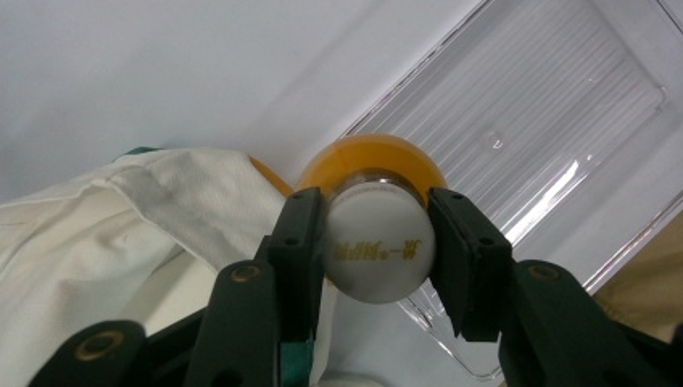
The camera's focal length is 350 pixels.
Looking at the white cap at 377,258, how wide is it?
A: 5.6 cm
B: 1.4 cm
C: 2.8 cm
D: 11.2 cm

C: 2.8 cm

Where along the depth axis is the white cap at 377,258, counting from the camera?
A: 4.6 cm
B: 6.4 cm
C: 3.2 cm
D: 9.1 cm

D: 9.1 cm

